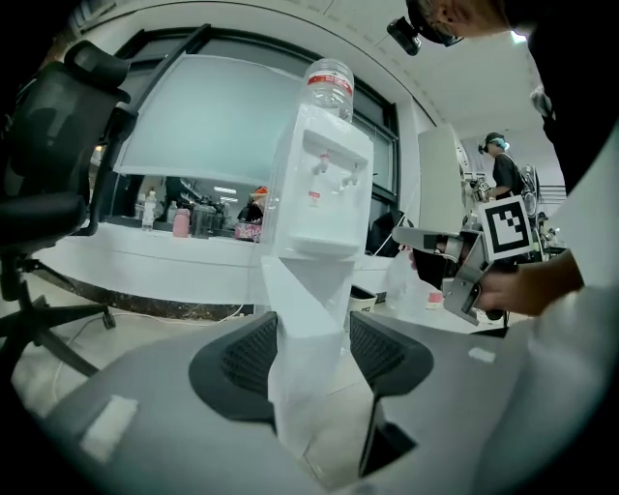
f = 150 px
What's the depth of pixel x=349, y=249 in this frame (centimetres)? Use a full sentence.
The z-distance from the camera to pixel x=349, y=249 is 42 centimetres.
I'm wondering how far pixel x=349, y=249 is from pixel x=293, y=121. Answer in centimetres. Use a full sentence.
The straight-line distance between pixel x=293, y=121 and pixel x=349, y=249 is 41 centimetres.
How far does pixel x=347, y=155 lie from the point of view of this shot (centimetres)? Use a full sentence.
The camera is separated from pixel x=347, y=155 by 41 centimetres.
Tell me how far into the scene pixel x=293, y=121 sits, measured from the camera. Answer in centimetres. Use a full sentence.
The z-distance from the camera to pixel x=293, y=121 is 34 centimetres.
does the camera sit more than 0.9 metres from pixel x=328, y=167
no
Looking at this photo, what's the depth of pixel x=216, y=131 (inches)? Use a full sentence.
The z-distance from the camera to pixel x=216, y=131 is 29 inches.
